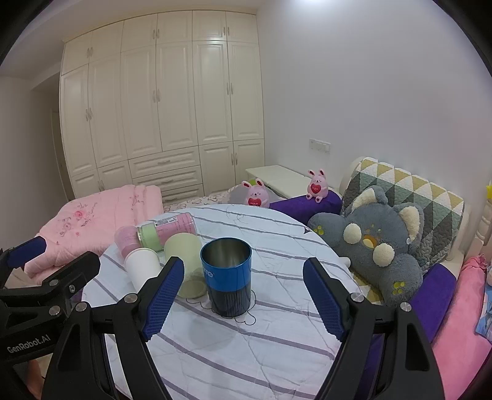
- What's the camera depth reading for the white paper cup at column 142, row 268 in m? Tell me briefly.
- 0.28m, roughly.
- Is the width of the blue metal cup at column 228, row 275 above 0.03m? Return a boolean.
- True
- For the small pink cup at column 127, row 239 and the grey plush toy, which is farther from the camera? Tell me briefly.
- It's the grey plush toy.
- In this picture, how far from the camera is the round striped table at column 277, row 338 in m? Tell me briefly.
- It's roughly 0.22m from the lens.
